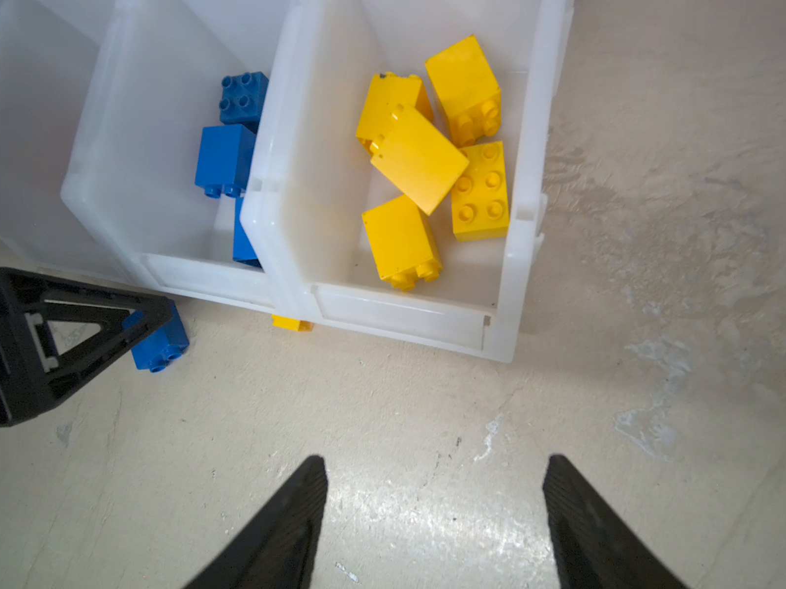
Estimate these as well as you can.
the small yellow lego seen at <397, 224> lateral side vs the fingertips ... left
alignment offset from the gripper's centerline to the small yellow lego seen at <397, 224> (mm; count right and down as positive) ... -19, -35
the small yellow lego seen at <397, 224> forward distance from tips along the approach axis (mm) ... 118
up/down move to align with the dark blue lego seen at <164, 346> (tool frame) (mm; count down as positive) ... 51
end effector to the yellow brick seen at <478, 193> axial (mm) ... 129
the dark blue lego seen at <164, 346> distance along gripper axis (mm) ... 131
